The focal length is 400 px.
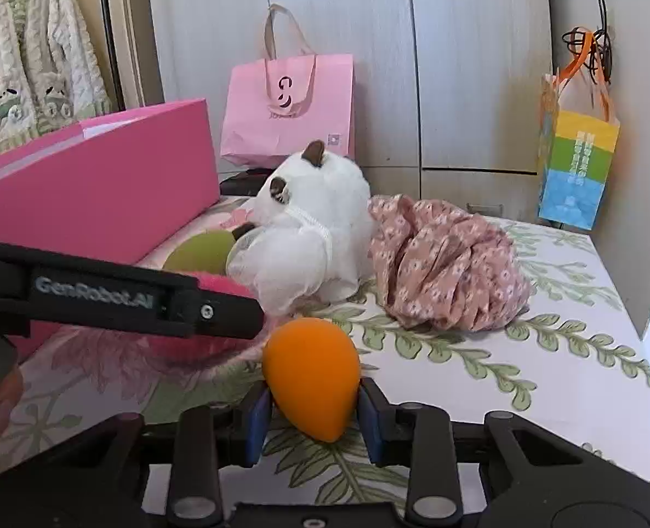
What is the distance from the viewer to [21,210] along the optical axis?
0.194 m

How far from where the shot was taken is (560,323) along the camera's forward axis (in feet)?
0.667

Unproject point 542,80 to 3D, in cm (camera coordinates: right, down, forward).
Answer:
(43.1, -37.2, 67.2)

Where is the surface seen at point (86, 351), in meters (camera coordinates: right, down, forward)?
(-0.141, 0.050, 0.208)

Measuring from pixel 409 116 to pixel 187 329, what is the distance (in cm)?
96.0

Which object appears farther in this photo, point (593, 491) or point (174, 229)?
point (174, 229)

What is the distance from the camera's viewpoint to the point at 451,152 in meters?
0.984

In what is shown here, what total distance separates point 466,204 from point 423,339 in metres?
0.923

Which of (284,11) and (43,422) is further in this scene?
(284,11)

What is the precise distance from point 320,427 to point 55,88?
132.7 centimetres

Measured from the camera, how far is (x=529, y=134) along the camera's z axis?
91.3cm

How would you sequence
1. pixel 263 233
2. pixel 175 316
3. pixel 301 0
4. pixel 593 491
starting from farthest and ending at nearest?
pixel 301 0, pixel 263 233, pixel 175 316, pixel 593 491

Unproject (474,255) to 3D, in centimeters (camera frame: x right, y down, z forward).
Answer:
(7.5, -0.5, 19.6)

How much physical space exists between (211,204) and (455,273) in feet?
0.956

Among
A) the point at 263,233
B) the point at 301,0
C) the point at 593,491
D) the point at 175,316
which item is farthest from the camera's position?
the point at 301,0

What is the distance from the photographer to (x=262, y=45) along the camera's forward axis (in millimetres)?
936

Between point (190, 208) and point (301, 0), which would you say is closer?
point (190, 208)

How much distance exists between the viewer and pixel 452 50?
85.8cm

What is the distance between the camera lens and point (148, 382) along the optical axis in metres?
0.186

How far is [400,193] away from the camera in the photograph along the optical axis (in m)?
1.063

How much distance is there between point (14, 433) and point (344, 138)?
32.26 inches

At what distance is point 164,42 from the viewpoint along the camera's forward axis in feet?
3.174

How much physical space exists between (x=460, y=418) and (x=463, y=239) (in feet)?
0.292
